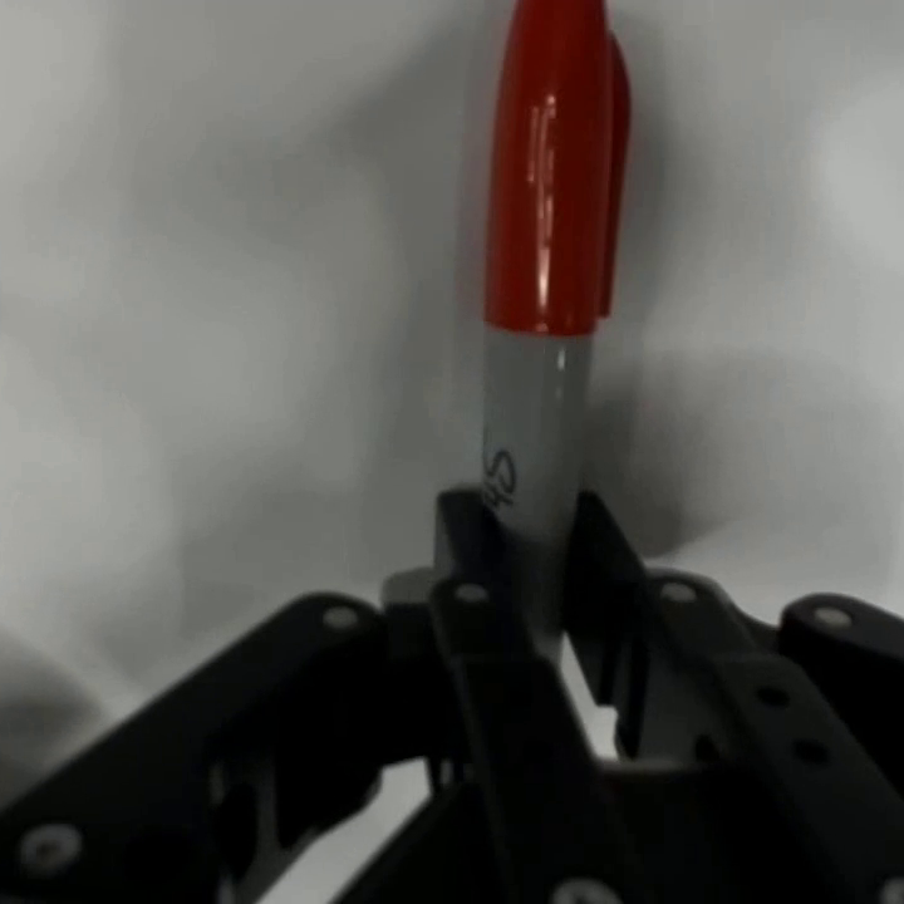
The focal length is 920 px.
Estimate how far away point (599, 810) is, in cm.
7.9
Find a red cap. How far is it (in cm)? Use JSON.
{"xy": [551, 123], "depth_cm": 13.4}
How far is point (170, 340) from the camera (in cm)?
16.0
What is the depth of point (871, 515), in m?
0.175
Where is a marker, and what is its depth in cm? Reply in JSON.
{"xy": [546, 305], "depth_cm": 14.1}
